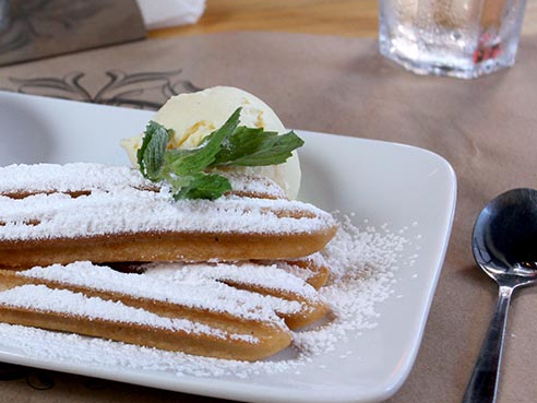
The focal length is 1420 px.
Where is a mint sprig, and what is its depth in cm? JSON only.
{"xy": [211, 156], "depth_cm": 46.1}
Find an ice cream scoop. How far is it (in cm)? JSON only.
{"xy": [211, 117], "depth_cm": 49.9}
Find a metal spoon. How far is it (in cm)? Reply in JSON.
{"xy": [512, 267], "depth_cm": 47.6}
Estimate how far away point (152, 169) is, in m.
0.470
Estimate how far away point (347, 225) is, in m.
0.489
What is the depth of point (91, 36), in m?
0.631
